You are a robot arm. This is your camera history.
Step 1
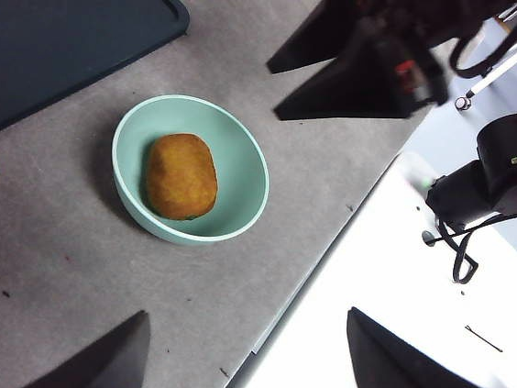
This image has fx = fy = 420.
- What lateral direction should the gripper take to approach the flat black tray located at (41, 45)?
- Left
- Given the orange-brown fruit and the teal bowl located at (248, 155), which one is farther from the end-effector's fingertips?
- The teal bowl
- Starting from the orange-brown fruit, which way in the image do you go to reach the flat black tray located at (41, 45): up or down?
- Up
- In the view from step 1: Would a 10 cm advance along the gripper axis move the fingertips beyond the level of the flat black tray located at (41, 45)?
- Nope
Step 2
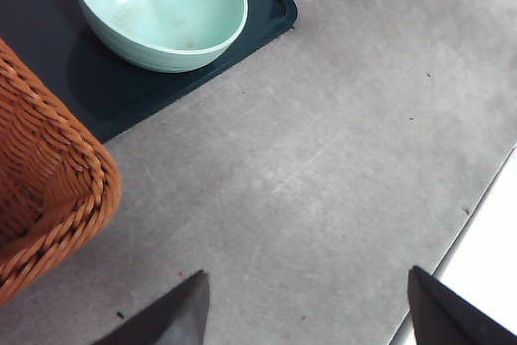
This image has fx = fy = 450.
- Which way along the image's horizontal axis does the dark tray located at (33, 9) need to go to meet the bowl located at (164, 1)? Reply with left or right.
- Right
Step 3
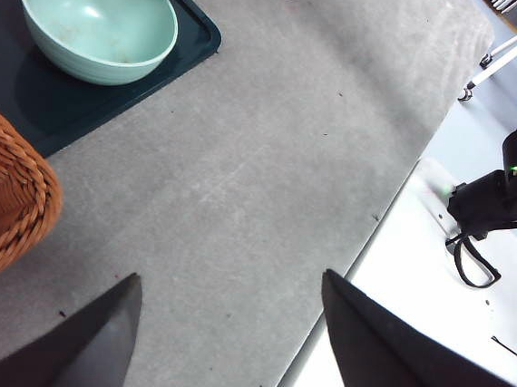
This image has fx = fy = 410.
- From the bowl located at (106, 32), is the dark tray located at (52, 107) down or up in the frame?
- Down
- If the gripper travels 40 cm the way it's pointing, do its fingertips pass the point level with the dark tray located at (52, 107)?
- Yep
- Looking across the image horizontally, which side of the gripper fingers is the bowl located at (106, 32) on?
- Left
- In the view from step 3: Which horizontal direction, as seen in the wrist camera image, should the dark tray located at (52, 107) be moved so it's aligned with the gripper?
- Right
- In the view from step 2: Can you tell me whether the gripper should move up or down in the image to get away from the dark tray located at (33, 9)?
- Down
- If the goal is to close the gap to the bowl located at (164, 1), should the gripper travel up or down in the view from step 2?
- Up
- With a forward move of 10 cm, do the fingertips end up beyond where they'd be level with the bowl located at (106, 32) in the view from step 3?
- Nope
